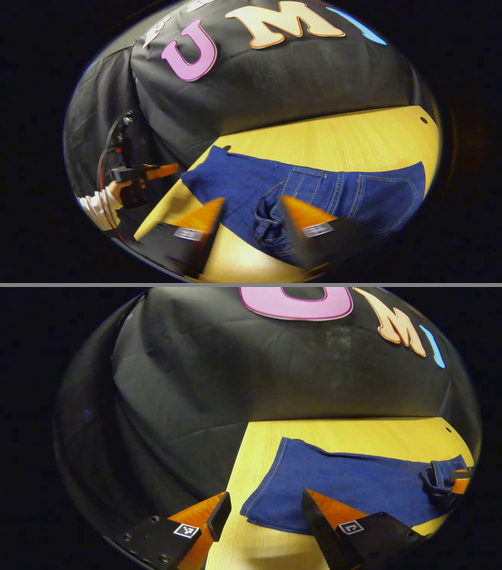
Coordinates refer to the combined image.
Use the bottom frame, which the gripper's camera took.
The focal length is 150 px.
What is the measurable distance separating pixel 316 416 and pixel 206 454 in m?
0.410

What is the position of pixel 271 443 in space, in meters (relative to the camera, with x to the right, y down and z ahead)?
(0.053, 0.045, 0.367)

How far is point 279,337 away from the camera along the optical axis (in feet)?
0.919

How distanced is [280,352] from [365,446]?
1.138 ft

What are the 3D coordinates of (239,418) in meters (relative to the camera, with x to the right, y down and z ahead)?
(-0.037, -0.036, 0.456)

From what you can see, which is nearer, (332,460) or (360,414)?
(332,460)

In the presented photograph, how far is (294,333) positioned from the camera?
26.6 centimetres

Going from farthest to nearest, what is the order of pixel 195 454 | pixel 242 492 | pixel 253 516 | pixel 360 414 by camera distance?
pixel 195 454
pixel 360 414
pixel 242 492
pixel 253 516

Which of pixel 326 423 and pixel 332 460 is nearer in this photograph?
pixel 332 460

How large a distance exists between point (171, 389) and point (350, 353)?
0.529 metres

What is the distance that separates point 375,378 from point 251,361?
36.1cm

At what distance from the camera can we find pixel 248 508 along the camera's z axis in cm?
21.0

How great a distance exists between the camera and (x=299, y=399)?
1.259ft

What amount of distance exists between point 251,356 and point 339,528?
38.9 cm

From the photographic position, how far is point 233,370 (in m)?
0.354

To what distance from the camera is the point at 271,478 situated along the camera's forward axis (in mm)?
264

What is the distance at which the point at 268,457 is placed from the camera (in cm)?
32.6

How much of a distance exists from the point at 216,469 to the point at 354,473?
45.9 centimetres

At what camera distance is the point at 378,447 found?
26.4cm

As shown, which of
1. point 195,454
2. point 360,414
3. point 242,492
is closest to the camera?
point 242,492

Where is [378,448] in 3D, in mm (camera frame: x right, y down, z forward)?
(325, 57, 260)

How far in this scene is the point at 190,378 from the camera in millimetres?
379

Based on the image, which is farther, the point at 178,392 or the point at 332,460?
the point at 178,392
